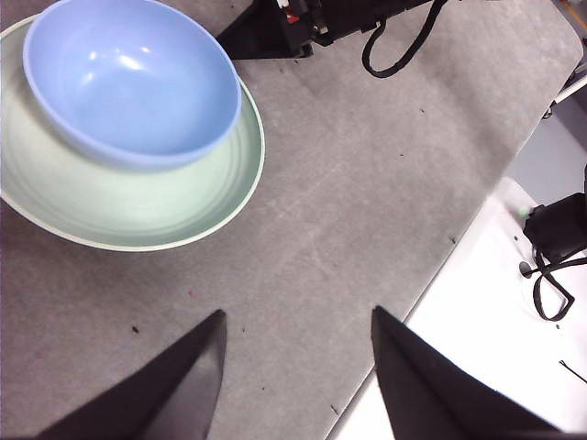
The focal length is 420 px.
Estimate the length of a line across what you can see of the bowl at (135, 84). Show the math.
Physical size ≈ 13.3 cm
Edge pixels: (29, 85), (238, 85)
Apparent size = 238 - 29 = 209 px
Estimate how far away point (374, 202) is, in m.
0.41
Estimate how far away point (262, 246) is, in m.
0.34
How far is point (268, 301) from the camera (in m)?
0.33
